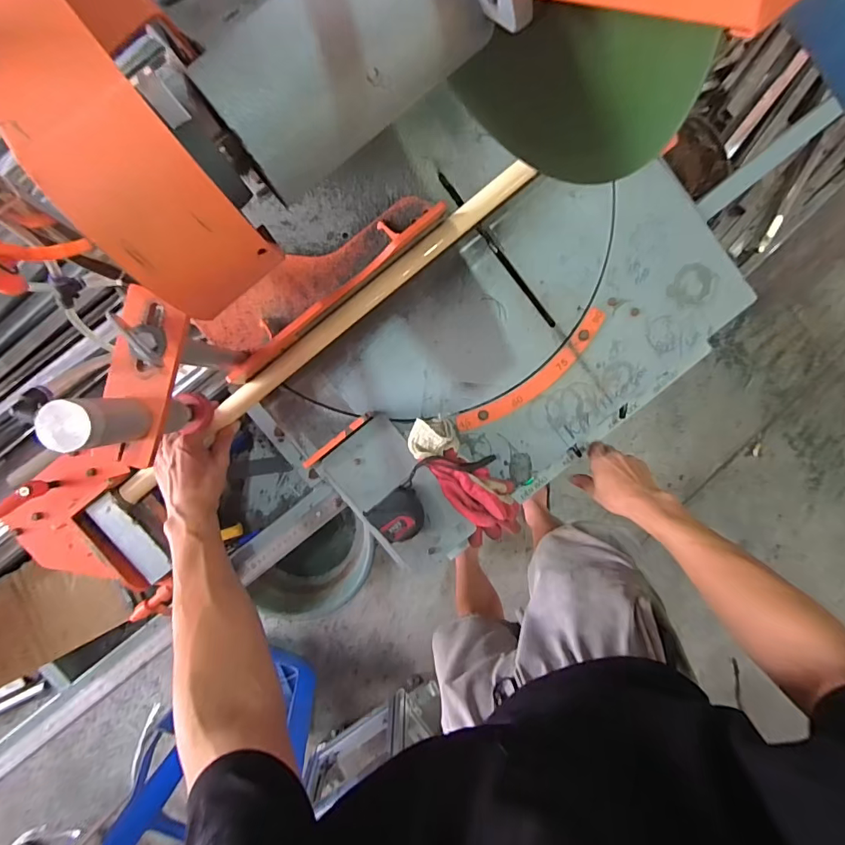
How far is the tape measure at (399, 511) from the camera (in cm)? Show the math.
Endpoints: (371, 525), (415, 489)
Real size ≈ 7.2 cm
Size in pixels = √((415 − 371)² + (525 − 489)²) = 57 px
Focal length ≈ 470 px
Depth = focal length × real size / size in pixels = 470 × 7.2 / 57 = 59.4 cm
